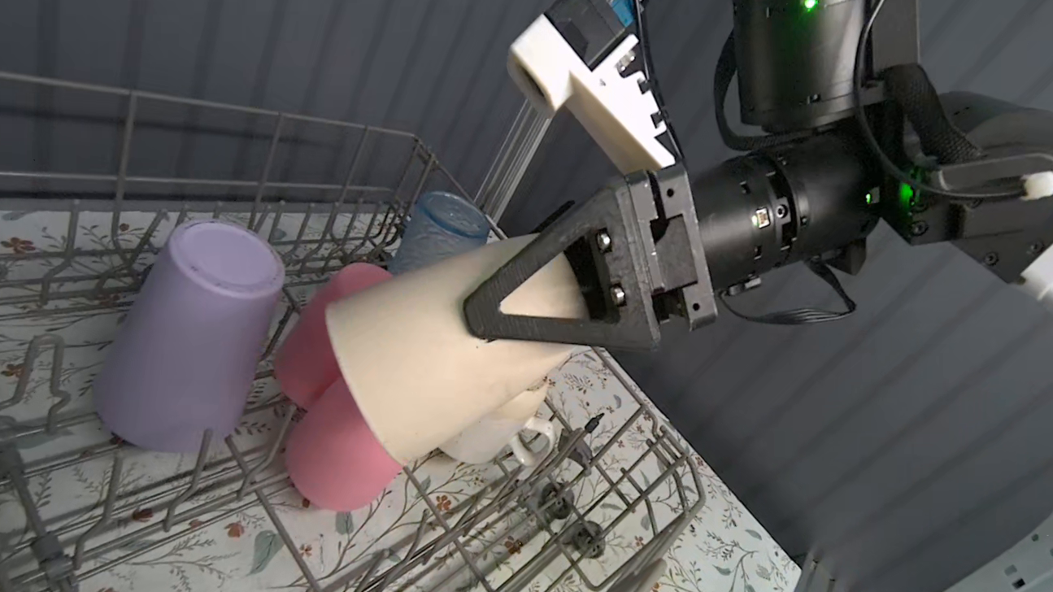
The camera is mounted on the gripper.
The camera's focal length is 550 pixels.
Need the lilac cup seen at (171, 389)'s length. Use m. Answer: About 0.147 metres, I think.
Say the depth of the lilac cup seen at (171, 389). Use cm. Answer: 32.7 centimetres, roughly.
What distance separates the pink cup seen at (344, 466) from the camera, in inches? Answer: 14.4 inches.
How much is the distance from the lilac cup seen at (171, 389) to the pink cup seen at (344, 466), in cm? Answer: 11.0 centimetres or so.
